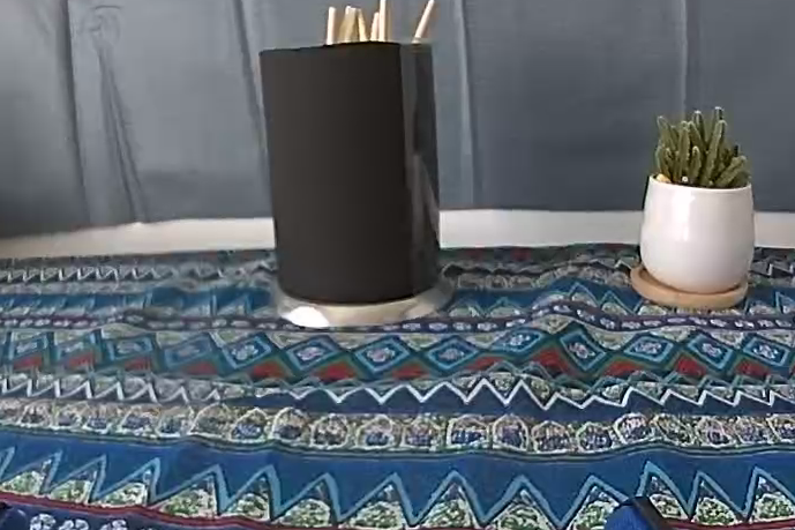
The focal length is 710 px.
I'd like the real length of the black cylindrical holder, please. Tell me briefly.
Looks like 151 mm.
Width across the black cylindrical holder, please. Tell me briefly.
About 101 mm.
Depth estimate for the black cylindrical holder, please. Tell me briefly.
About 388 mm.
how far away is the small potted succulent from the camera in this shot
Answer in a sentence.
I'd say 381 mm.
